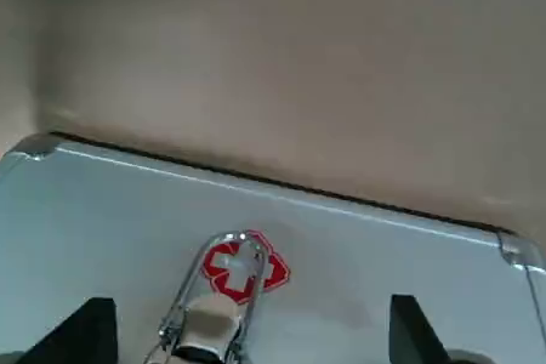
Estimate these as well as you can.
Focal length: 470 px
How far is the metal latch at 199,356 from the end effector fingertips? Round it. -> 1 inch.
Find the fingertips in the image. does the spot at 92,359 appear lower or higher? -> The spot at 92,359 is lower in the image.
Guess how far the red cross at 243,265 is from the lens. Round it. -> 7 inches.
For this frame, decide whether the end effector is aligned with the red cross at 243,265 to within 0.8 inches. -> Yep.
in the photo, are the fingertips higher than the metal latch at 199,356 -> Yep.
